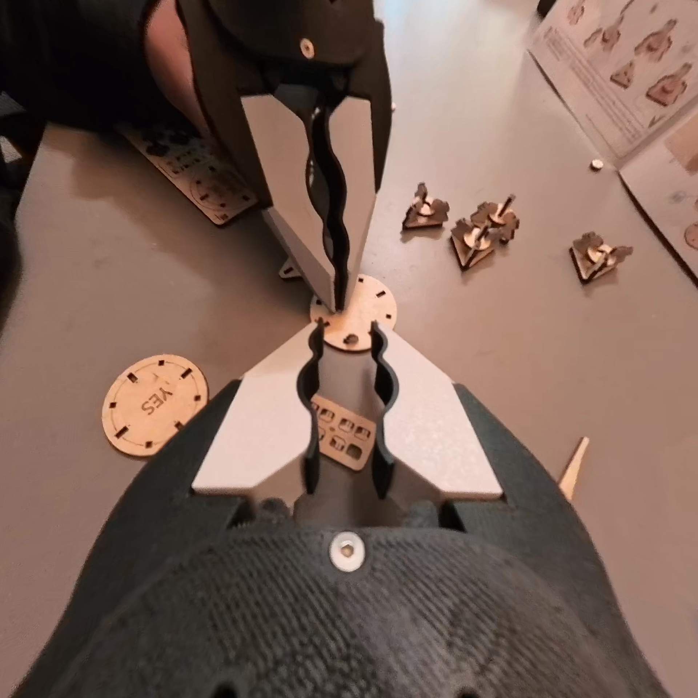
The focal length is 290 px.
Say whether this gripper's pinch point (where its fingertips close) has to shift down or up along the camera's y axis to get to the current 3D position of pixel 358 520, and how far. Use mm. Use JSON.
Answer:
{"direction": "down", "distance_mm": 95}

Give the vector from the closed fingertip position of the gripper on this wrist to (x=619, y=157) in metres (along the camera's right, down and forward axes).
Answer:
(0.211, -0.135, 0.076)

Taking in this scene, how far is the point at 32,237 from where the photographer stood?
19.6 centimetres

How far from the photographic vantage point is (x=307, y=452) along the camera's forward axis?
7.1 centimetres

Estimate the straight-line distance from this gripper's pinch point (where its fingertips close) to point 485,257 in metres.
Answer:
0.113

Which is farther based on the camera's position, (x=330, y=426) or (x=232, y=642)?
(x=330, y=426)

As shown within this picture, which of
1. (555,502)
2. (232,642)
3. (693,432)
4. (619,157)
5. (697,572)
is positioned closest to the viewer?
(232,642)

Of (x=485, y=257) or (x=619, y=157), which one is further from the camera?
(x=619, y=157)

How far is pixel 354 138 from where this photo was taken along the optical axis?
0.143 m

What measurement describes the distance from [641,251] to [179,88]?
30.2 cm

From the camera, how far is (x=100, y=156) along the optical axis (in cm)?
22.6

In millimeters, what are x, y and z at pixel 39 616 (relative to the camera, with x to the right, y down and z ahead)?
(-129, 112, 122)

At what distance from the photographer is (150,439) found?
0.148m

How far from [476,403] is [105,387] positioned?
0.185m

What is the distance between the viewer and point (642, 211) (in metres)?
0.216

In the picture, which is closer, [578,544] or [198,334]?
[578,544]

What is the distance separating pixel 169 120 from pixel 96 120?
56 mm

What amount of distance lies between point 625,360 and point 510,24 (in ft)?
1.246

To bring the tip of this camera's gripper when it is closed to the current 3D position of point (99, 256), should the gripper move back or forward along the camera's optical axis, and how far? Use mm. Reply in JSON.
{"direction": "forward", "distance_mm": 39}

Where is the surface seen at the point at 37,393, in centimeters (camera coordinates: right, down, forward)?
(-16.7, 2.4, 15.7)

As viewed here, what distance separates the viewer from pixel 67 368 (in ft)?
0.534

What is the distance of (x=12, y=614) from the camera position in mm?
122

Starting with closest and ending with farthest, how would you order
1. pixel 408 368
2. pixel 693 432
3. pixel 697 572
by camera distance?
1. pixel 408 368
2. pixel 697 572
3. pixel 693 432

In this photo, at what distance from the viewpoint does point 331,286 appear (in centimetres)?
15.9

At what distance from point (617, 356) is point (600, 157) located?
0.580ft

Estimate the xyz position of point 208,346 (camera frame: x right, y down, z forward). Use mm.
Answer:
(-81, -1, 170)

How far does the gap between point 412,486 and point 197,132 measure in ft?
0.956
